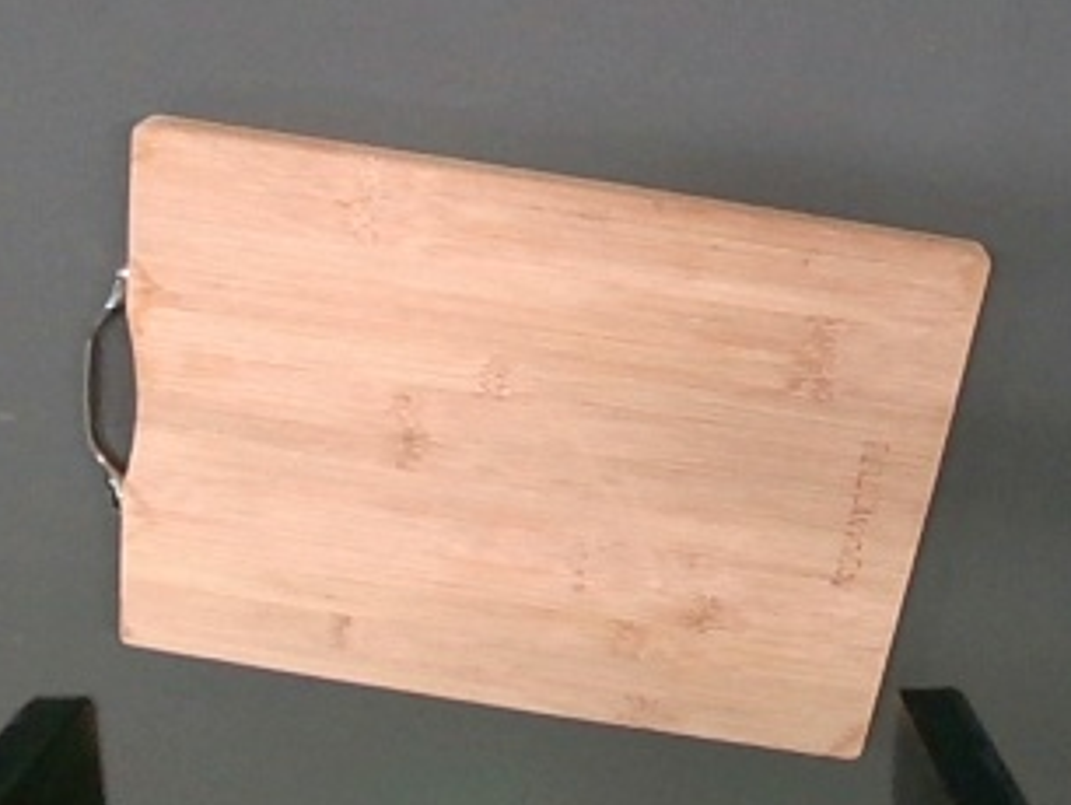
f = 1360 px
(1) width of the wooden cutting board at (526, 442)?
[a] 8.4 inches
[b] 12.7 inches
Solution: [b]
